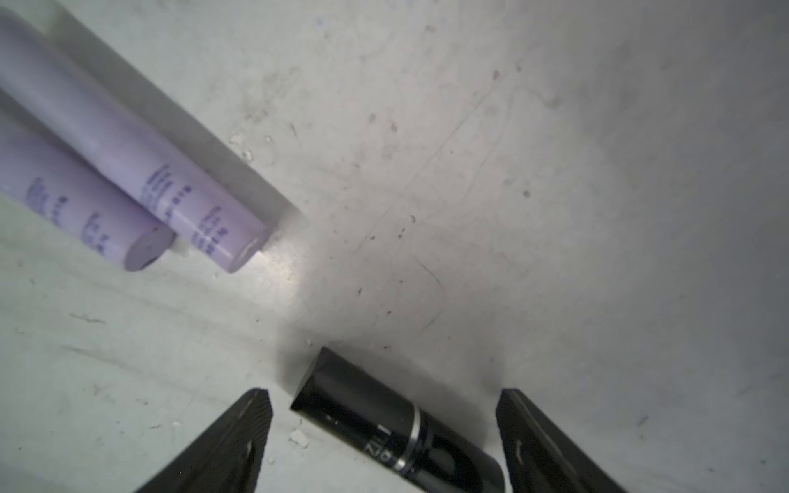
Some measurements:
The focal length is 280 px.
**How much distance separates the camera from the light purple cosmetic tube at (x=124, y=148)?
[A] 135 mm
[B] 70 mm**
B

